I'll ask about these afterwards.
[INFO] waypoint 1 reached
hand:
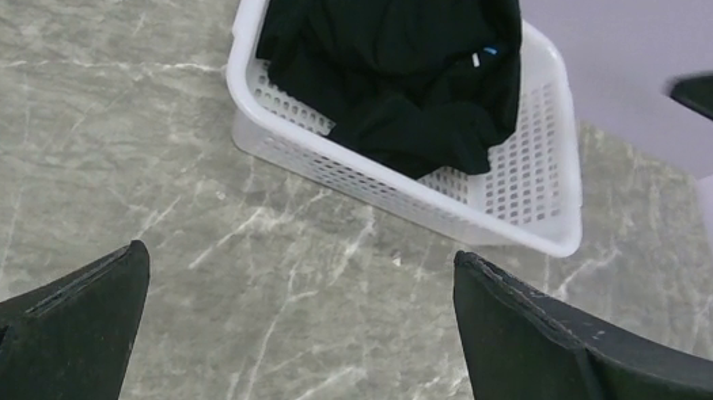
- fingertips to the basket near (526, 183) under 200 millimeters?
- No.
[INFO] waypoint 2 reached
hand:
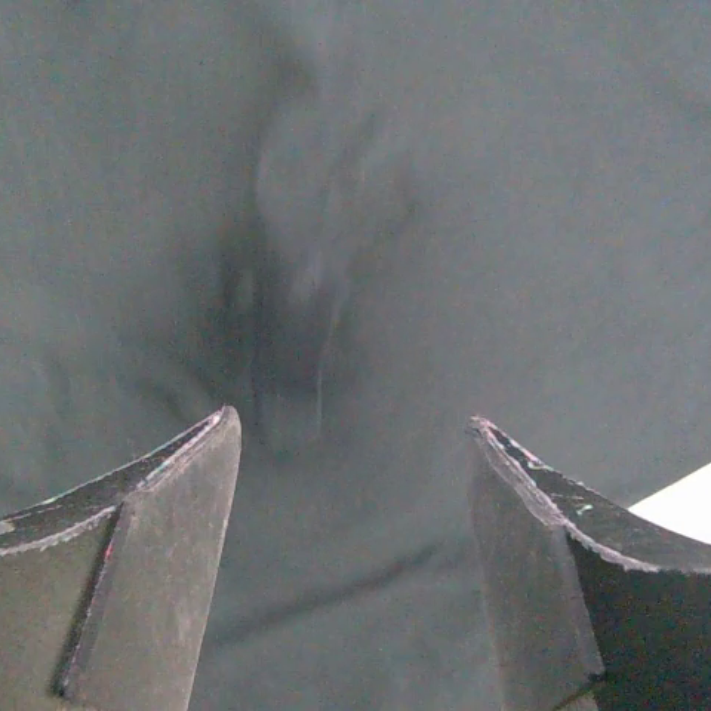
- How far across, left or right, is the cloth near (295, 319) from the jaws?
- Left 30 millimeters.
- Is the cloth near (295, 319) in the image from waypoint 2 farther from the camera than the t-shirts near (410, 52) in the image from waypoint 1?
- No.
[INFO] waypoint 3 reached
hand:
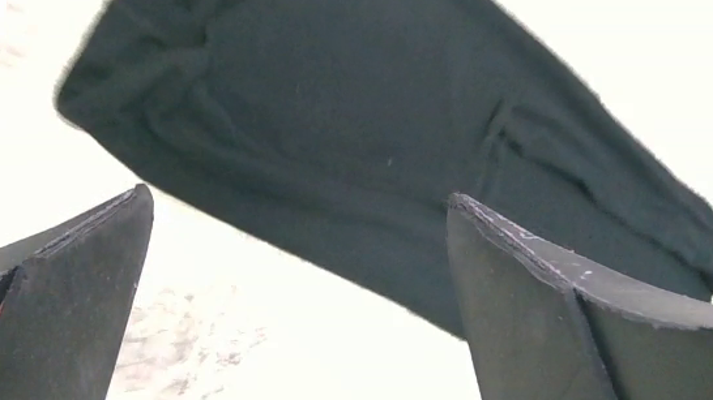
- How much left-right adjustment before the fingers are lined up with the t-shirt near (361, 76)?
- Right 35 millimeters.
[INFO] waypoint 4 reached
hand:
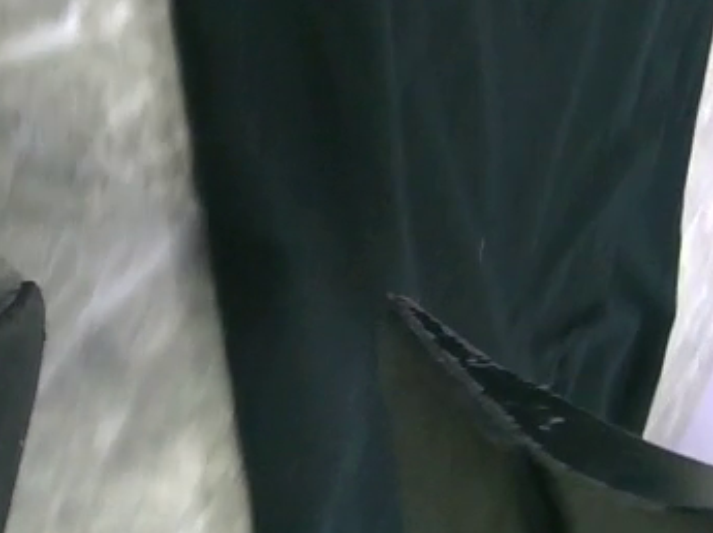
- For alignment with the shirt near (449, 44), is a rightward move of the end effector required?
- Yes.
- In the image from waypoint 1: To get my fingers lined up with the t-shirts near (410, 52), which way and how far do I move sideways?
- Right 81 millimeters.
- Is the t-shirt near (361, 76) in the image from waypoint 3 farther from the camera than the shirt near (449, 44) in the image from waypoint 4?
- Yes.
